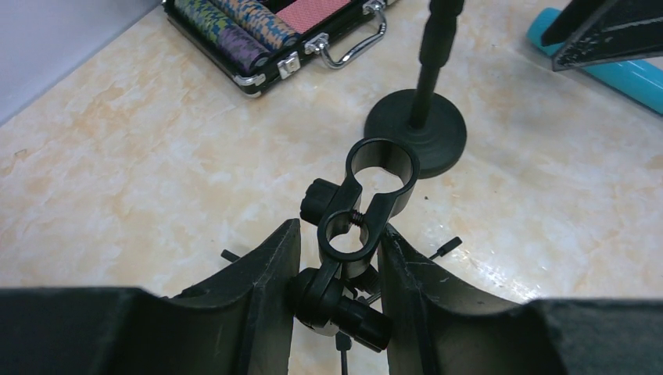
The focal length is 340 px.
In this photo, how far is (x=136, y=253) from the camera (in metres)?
0.337

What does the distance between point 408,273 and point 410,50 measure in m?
0.403

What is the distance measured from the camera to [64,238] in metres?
0.349

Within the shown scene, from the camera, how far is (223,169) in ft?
1.221

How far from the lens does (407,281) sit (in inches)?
3.27

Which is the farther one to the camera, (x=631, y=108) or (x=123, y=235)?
(x=631, y=108)

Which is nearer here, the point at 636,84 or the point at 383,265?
the point at 383,265

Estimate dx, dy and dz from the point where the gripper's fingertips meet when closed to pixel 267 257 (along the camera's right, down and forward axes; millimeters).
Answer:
(-21, 2, -49)

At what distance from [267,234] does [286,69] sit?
0.195 meters

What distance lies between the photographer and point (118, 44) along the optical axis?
0.475m

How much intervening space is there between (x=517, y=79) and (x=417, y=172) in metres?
0.349

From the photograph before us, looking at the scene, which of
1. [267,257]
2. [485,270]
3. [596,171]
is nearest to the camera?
[267,257]

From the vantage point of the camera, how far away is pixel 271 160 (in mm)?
373

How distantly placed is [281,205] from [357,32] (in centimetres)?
26.1

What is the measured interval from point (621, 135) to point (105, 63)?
0.642m

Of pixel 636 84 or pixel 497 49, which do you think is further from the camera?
pixel 497 49

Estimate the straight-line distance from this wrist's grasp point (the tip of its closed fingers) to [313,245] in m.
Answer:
0.184

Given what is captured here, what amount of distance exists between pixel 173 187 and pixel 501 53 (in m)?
0.422

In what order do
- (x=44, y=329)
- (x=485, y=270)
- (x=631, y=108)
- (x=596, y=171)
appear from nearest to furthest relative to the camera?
(x=44, y=329) → (x=485, y=270) → (x=596, y=171) → (x=631, y=108)

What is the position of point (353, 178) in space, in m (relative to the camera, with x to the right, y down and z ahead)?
(0.006, -0.003, 0.128)

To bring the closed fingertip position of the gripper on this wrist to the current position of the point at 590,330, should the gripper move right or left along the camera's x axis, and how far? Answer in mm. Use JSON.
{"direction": "right", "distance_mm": 23}

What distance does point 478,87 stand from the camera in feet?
1.304

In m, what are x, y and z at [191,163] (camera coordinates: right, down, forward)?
(-0.164, -0.027, 0.379)

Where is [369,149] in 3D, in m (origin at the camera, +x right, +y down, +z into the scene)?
(0.013, -0.016, 0.138)

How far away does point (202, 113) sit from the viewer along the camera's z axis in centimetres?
41.0

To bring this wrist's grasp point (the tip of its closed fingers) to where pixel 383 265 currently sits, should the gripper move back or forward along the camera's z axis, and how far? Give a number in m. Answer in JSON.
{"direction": "back", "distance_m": 0.031}

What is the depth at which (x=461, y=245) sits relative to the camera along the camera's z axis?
0.319 metres
